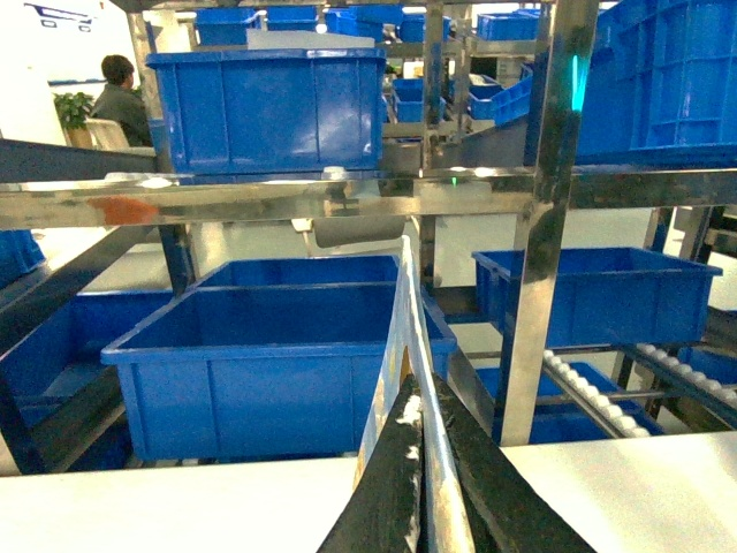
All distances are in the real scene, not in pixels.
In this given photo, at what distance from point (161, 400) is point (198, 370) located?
0.224 ft

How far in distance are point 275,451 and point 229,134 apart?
467 millimetres

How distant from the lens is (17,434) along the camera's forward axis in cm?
56.3

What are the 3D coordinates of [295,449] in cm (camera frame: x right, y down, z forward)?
(-12.0, 22.9, 64.7)

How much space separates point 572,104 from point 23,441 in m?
0.731

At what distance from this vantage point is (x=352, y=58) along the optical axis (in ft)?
2.189

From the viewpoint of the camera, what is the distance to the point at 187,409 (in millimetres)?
620

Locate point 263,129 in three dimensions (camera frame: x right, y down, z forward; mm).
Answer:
(-177, -235, 693)

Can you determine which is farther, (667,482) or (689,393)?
(689,393)

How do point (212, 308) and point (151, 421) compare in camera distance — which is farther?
point (212, 308)

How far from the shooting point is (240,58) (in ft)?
2.133

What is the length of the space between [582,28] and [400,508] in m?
0.444

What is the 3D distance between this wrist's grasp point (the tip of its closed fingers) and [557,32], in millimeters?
401

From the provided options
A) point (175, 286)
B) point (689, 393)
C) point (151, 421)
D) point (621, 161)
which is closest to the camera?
point (621, 161)

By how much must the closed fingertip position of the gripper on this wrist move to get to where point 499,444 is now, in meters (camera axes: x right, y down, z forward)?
(0.143, 0.182, 0.498)

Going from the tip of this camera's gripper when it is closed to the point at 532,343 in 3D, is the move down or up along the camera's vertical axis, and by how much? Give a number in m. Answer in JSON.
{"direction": "down", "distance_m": 0.043}

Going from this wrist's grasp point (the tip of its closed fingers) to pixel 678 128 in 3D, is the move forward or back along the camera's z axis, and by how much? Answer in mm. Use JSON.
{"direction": "forward", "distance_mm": 338}

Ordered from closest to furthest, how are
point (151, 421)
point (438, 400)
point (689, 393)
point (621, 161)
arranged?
point (438, 400) < point (621, 161) < point (151, 421) < point (689, 393)

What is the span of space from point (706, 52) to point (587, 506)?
47.3cm

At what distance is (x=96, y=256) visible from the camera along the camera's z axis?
0.844m

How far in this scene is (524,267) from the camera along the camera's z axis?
0.486m

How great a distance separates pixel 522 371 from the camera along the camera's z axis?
546 mm

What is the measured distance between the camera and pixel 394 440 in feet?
0.246

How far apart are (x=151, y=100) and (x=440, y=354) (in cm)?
85.2

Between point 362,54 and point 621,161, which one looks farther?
point 362,54

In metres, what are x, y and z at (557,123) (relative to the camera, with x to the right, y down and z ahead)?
(0.161, -0.149, 0.423)

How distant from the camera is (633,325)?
1.014m
